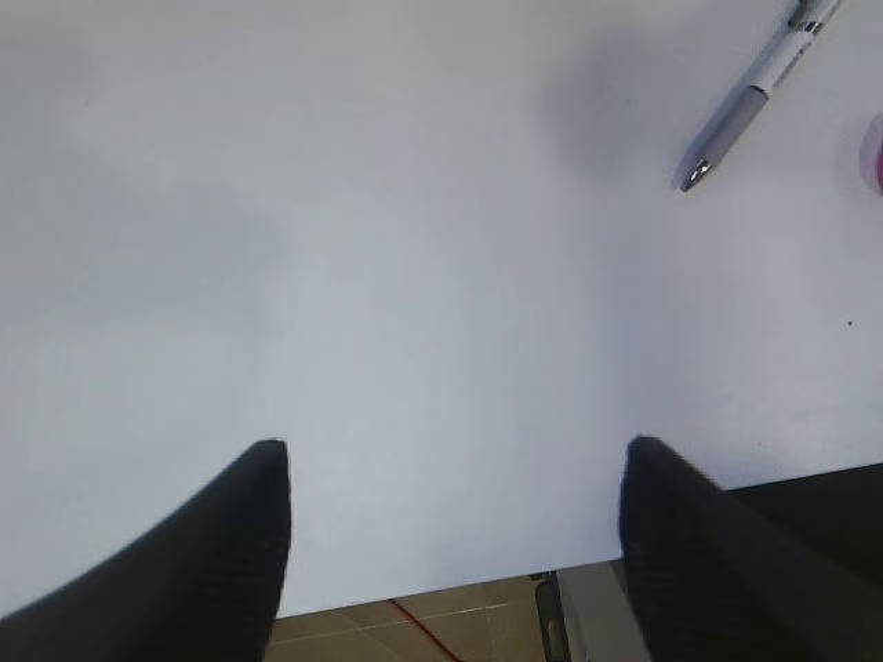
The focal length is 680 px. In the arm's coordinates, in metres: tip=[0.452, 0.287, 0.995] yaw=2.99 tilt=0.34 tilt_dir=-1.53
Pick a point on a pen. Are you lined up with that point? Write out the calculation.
Pen: pixel (740, 117)
Spot straight below the gripper: (477, 356)
Error right in the image ~ 0.121 m
Error up in the image ~ 0.115 m
Image right, in the arm's axes = (cos(yaw), sin(yaw)) = (cos(2.99), sin(2.99)) = (-0.989, 0.151)
Image up, in the arm's axes = (-sin(yaw), cos(yaw)) = (-0.151, -0.989)
Move = error right * image right + error up * image up = 0.121 * (-0.989, 0.151) + 0.115 * (-0.151, -0.989) = (-0.137, -0.095) m
New position = tip + move = (0.452, 0.287) + (-0.137, -0.095) = (0.315, 0.192) m
Distance to move = sqrt((-0.137)**2 + (-0.095)**2) = 0.167 m
Lined up (within 0.02 m)? 0.167 >= 0.02, so no
